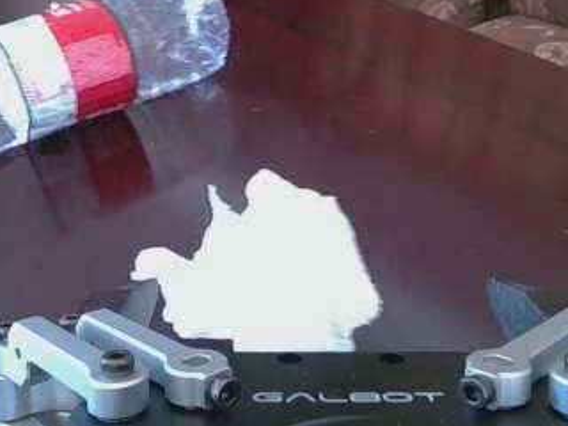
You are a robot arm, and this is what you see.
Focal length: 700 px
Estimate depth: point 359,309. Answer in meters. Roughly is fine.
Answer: 0.28m
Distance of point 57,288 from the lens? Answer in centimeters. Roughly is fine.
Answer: 29cm
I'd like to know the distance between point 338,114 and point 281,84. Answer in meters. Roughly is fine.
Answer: 0.04m
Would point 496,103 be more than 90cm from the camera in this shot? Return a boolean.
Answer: false
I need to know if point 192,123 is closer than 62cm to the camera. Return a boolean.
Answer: true
